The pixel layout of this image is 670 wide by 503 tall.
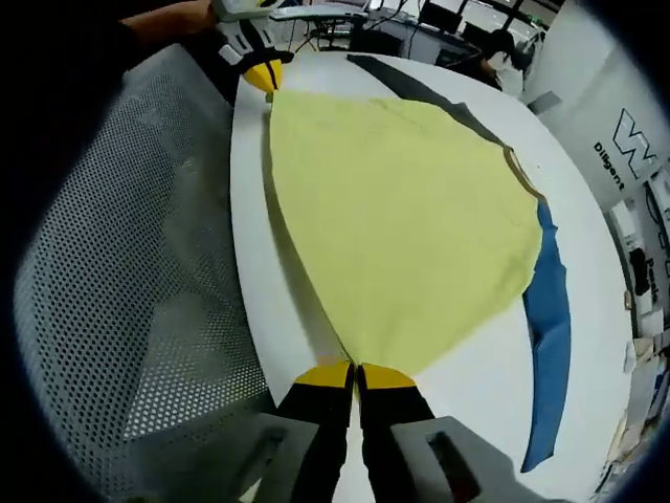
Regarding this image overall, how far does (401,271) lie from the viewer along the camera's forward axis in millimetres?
179

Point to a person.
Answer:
(507, 51)

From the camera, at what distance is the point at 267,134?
228 millimetres

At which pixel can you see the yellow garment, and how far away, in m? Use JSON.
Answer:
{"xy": [408, 220], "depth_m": 0.198}

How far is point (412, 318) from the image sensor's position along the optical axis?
0.544 ft

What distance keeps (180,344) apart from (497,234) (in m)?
0.331

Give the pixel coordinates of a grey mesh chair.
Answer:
(126,272)

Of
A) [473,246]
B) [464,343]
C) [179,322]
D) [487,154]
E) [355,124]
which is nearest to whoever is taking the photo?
[179,322]

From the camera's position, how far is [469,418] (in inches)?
5.74

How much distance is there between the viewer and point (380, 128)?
0.806 ft

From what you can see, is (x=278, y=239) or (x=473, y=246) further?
(x=473, y=246)

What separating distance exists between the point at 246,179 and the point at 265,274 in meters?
0.106

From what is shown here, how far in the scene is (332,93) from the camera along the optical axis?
11.10 inches

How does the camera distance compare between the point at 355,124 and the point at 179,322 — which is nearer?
the point at 179,322

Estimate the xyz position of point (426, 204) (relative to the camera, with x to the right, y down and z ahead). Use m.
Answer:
(0.080, -0.058, 0.209)

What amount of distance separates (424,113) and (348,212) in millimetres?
245

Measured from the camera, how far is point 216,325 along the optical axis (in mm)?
148

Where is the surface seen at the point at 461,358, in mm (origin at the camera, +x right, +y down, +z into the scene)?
(102, 87, 167)

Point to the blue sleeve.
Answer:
[550,325]

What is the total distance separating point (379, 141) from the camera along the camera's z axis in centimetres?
23.3

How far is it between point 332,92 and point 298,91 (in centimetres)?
5.5

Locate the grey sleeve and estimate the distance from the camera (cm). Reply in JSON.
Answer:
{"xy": [409, 87], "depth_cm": 33.2}
